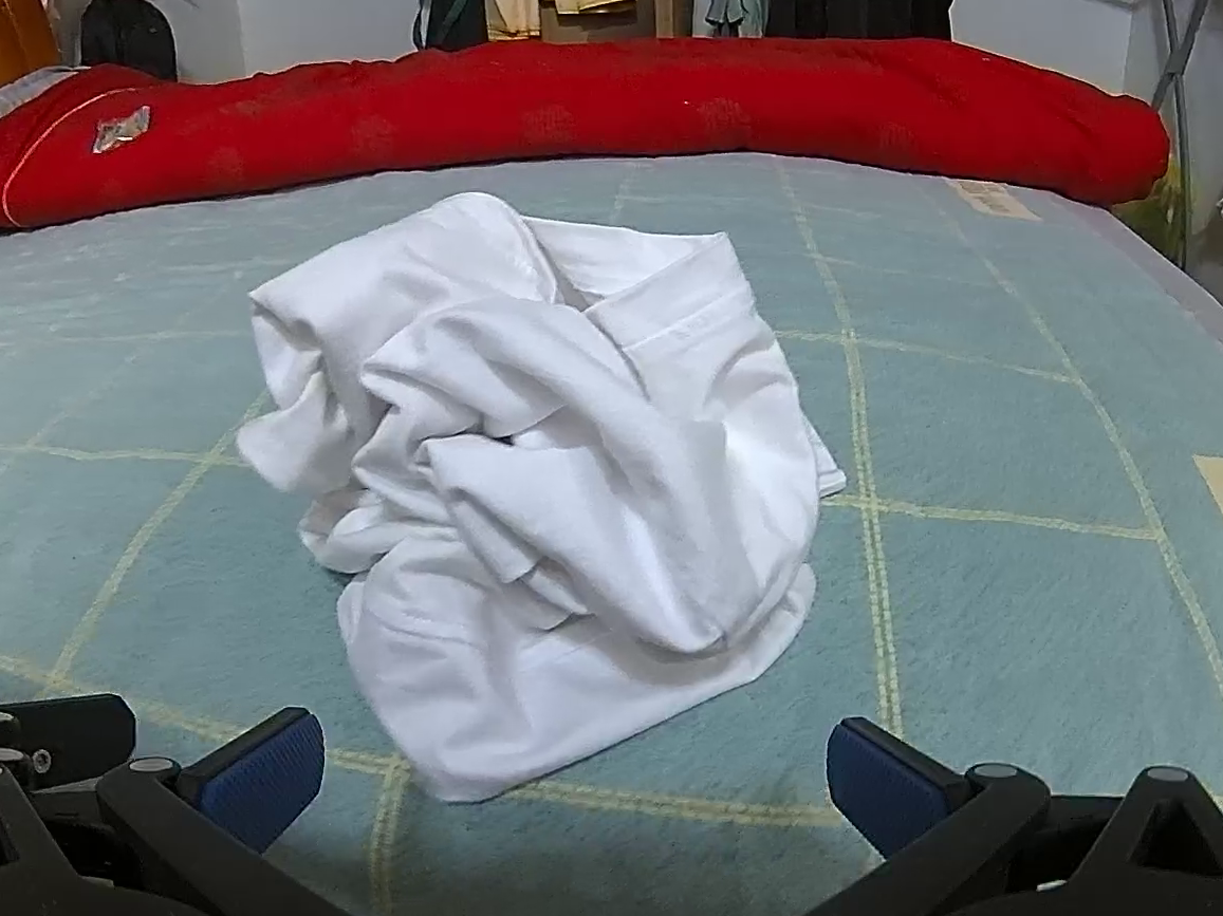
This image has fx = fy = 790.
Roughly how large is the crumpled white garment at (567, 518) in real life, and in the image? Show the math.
Physical size ≈ 19.8 cm
Endpoints: (417, 211), (666, 720)
Size in the image = √((666 − 417)² + (720 − 211)²) = 567 px
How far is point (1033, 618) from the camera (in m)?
0.288
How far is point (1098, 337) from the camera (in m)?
0.469
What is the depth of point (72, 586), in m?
0.321
